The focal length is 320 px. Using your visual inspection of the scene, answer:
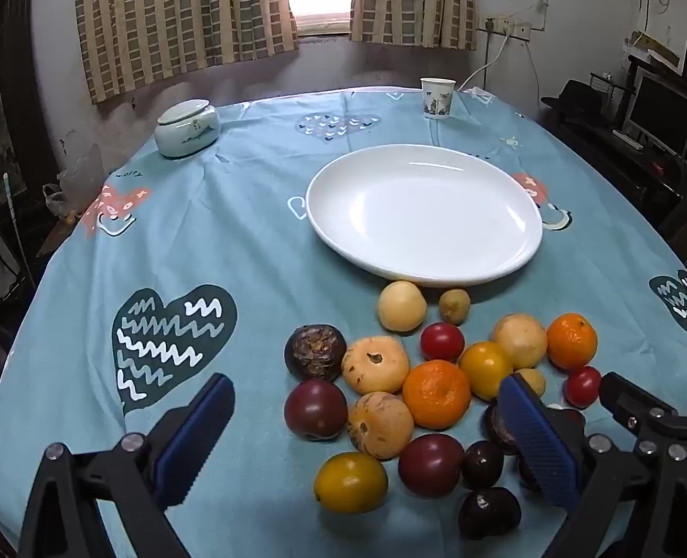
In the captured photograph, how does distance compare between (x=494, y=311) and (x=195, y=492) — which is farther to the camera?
(x=494, y=311)

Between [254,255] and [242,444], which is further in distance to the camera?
[254,255]

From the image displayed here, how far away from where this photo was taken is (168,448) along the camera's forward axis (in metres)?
0.065

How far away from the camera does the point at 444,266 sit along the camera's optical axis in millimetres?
292

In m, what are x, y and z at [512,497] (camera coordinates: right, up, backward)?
(0.090, -0.119, -0.127)

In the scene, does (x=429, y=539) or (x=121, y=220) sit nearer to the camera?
(x=429, y=539)

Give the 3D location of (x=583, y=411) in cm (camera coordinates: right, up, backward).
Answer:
(18.3, -10.3, -18.2)

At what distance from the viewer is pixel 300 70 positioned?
1.045m

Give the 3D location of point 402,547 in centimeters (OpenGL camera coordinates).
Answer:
(3.1, -15.6, -13.6)

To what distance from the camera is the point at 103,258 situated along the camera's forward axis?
322 millimetres

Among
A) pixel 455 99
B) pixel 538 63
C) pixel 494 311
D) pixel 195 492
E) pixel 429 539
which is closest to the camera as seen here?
pixel 429 539

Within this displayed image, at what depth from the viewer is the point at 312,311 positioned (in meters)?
0.269

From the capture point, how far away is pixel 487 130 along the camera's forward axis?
531 millimetres

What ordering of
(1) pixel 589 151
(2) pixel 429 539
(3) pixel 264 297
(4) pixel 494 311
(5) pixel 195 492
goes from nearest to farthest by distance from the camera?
(2) pixel 429 539 → (5) pixel 195 492 → (4) pixel 494 311 → (3) pixel 264 297 → (1) pixel 589 151

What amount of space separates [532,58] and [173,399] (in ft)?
5.308

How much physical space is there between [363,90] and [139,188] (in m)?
0.571

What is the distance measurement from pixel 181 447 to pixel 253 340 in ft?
0.611

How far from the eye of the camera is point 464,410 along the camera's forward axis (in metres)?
0.183

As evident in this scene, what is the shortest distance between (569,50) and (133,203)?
1690mm

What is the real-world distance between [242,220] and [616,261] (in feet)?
1.489

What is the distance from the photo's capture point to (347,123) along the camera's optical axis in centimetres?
56.6

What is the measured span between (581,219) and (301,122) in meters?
0.524

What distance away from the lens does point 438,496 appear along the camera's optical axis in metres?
0.151
